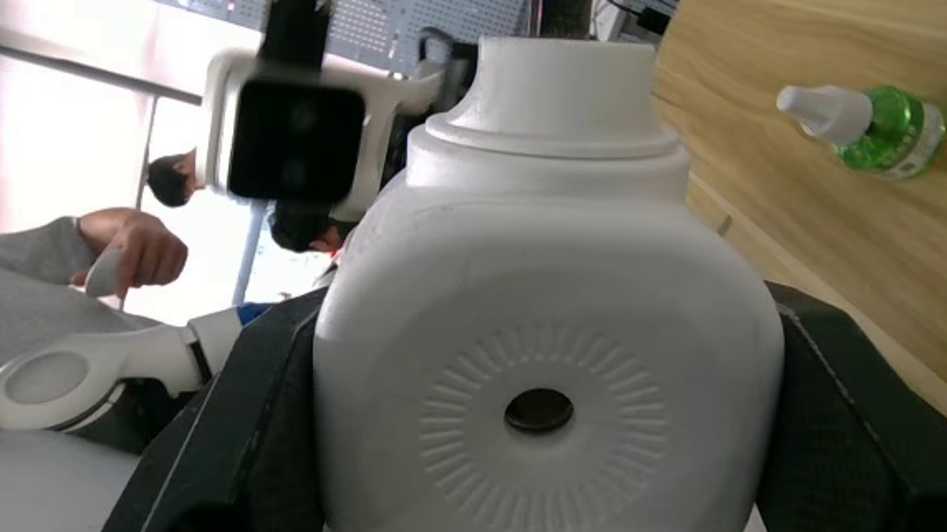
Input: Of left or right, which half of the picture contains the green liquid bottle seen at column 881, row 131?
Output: right
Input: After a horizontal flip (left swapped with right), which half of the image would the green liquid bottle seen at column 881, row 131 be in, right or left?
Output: left
